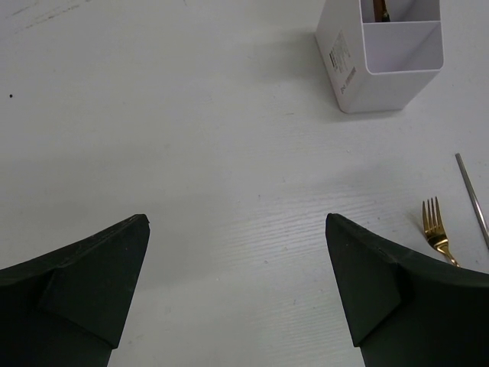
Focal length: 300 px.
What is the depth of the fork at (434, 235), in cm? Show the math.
Physical size: about 2.2 cm
Edges: (426, 238), (445, 232)
Size in the image = sqrt((445 - 426)^2 + (238 - 232)^2) = 20 px
Distance from the camera = focal length * physical size / size in the image = 300 * 2.2 / 20 = 33.0 cm
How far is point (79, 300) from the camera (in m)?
0.091
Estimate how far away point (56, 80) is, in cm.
34.8
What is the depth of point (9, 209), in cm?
28.7
